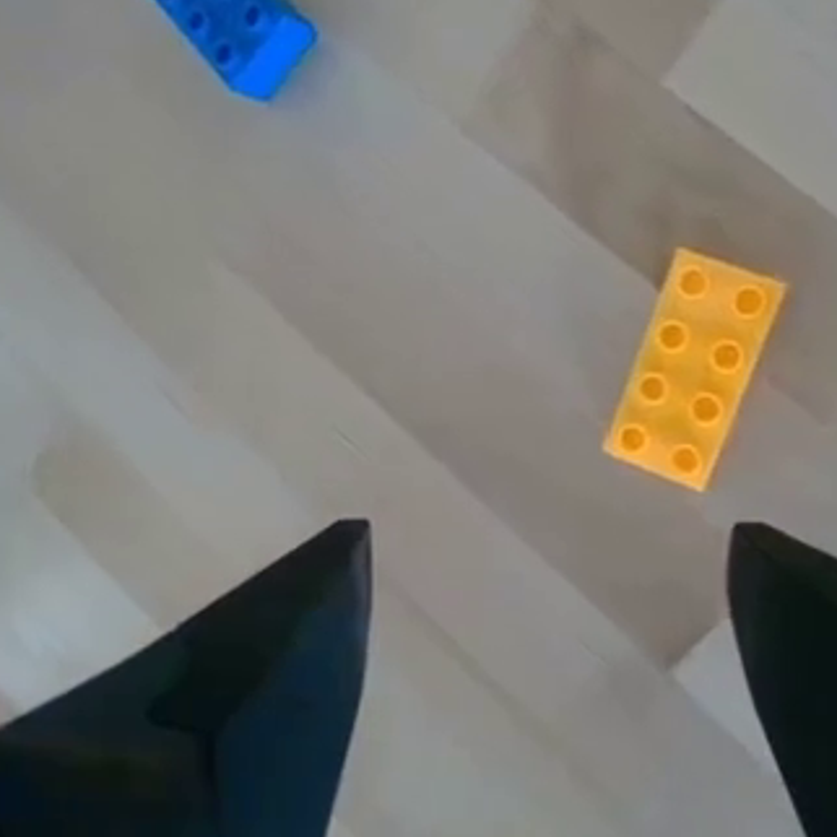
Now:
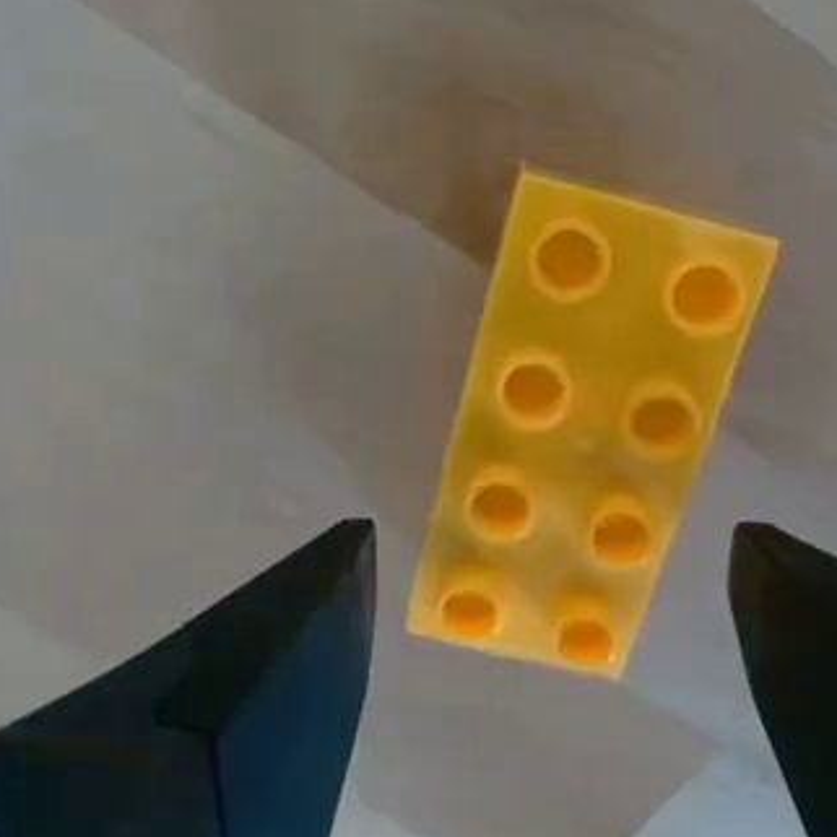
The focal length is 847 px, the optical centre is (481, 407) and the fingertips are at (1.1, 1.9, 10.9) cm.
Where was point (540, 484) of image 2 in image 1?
[671, 380]
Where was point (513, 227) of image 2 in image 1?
[670, 268]
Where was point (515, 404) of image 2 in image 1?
[664, 342]
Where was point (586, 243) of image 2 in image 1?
[699, 276]
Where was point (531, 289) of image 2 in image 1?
[677, 295]
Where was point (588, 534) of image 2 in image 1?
[691, 405]
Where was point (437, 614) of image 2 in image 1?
[618, 439]
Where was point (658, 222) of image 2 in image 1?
[731, 270]
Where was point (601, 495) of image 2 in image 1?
[698, 390]
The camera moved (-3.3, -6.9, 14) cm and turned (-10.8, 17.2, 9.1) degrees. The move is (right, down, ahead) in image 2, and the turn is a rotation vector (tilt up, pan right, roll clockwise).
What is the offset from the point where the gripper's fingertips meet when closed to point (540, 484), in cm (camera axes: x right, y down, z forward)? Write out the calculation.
Match in image 1: (671, 380)
Lens distortion: small
Corrected for the turn = (671, 380) rotated by (10.8, -17.2, -9.1) degrees = (396, 209)
Parallax in y = 209 − 484 = -275 px
Pixels from centre = 209 − 407 = -198 px
Depth = (focal length × move down − pixels from centre × move ahead) ÷ parallax = (847 × (-6.9) − (-198) × 14) ÷ (-275) = (-5844.3 − (-2772)) ÷ (-275) = -3072.3 ÷ (-275) = 11.2 cm
Right of the camera = (x − centre x) × depth ÷ focal length = (540 − 481) × 11.2 ÷ 847 = 0.8 cm
Down from the camera = (y − centre y) × depth ÷ focal length = (484 − 407) × 11.2 ÷ 847 = 1.0 cm
Offset = (right, down, depth) − fingertips = (0.8, 1.0, 11.2) − (1.1, 1.9, 10.9) = (-0.3, -0.9, 0.3) cm
Between the fingers? maybe
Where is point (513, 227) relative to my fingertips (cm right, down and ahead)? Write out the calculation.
Match in image 1: (670, 268)
Lens distortion: small
Corrected for the turn = (670, 268) rotated by (10.8, -17.2, -9.1) degrees = (378, 91)
Parallax in y = 91 − 227 = -136 px
Pixels from centre = 91 − 407 = -316 px
Depth = (focal length × move down − pixels from centre × move ahead) ÷ parallax = (847 × (-6.9) − (-316) × 14) ÷ (-136) = (-5844.3 − (-4424)) ÷ (-136) = -1420.3 ÷ (-136) = 10.4 cm
Right of the camera = (x − centre x) × depth ÷ focal length = (513 − 481) × 10.4 ÷ 847 = 0.4 cm
Down from the camera = (y − centre y) × depth ÷ focal length = (227 − 407) × 10.4 ÷ 847 = -2.2 cm
Offset = (right, down, depth) − fingertips = (0.4, -2.2, 10.4) − (1.1, 1.9, 10.9) = (-0.7, -4.1, -0.5) cm
Between the fingers? no
